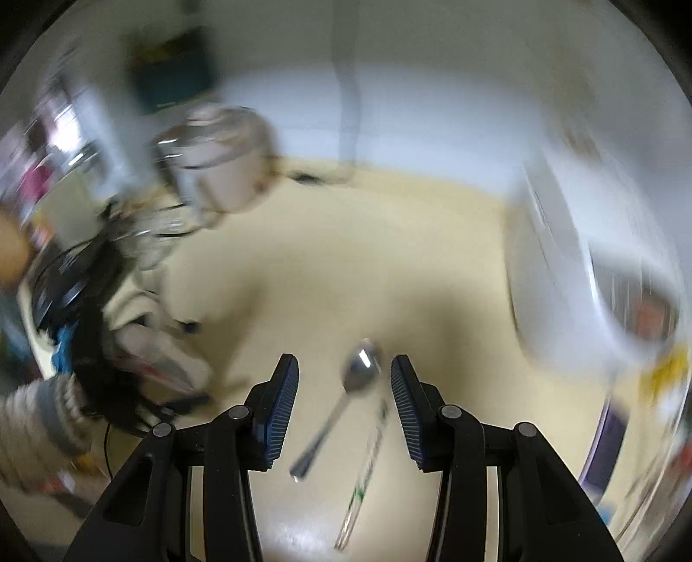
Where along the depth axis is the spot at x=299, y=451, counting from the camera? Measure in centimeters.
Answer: Approx. 25.9 cm.
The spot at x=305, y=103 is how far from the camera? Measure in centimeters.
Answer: Approx. 40.6 cm.
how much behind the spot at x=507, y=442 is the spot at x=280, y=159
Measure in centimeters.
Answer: Approx. 46.9 cm.
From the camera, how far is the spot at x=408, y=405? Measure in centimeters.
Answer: Approx. 8.8 cm.
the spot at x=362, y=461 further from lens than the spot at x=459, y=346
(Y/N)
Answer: N.
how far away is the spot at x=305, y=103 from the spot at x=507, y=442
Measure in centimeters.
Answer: Approx. 54.6 cm.
